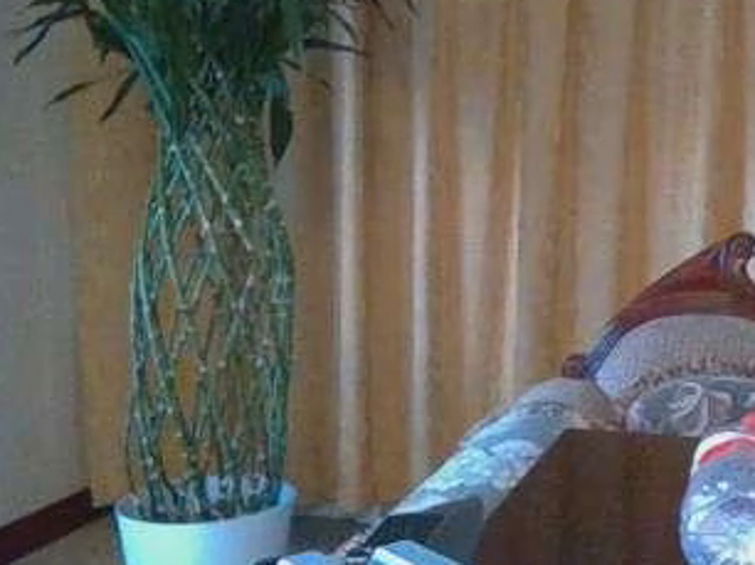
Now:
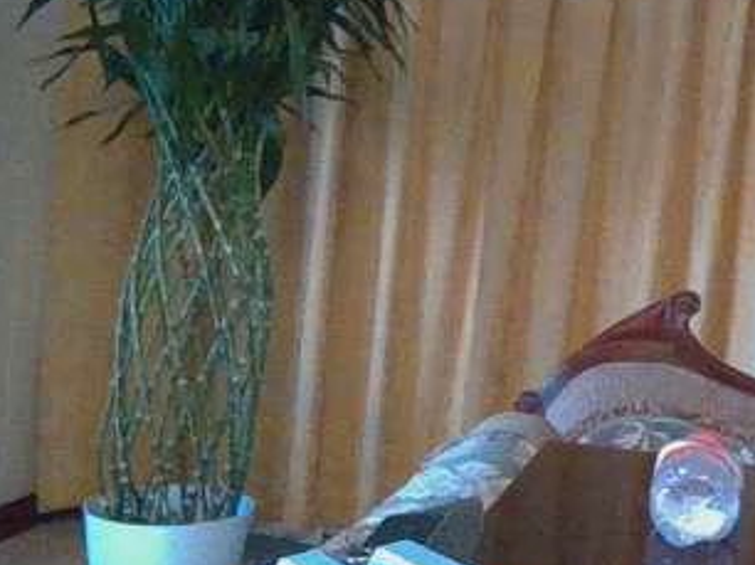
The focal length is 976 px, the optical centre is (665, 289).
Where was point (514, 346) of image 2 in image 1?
[563, 305]
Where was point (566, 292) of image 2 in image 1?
[613, 243]
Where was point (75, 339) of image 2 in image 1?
[109, 328]
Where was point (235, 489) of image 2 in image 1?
[274, 478]
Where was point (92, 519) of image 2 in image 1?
[124, 520]
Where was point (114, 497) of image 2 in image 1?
[146, 494]
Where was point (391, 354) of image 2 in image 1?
[432, 321]
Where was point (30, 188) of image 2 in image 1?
[47, 174]
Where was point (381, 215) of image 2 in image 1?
[410, 175]
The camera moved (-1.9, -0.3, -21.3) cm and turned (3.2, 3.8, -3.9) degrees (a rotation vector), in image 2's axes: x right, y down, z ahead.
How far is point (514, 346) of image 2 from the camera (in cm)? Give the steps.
In image 1: (563, 305)
Lens distortion: small
Corrected for the turn = (563, 305) rotated by (-3.2, -3.8, 3.9) degrees = (494, 351)
Parallax in x = 494 - 514 = -20 px
Pixels from centre = 494 - 665 = -171 px
Depth = (focal length * move right - pixels from centre * move ahead) / parallax = (976 * (-1.9) - (-171) * (-21.3)) / (-20) = (-1854.4 - 3642.3) / (-20) = -5496.7 / (-20) = 274.8 cm
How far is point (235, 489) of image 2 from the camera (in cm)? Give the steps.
In image 1: (274, 478)
Lens distortion: small
Corrected for the turn = (274, 478) rotated by (-3.2, -3.8, 3.9) degrees = (177, 511)
Parallax in x = 177 - 235 = -58 px
Pixels from centre = 177 - 665 = -488 px
Depth = (focal length * move right - pixels from centre * move ahead) / parallax = (976 * (-1.9) - (-488) * (-21.3)) / (-58) = (-1854.4 - 10394.4) / (-58) = -12248.8 / (-58) = 211.2 cm
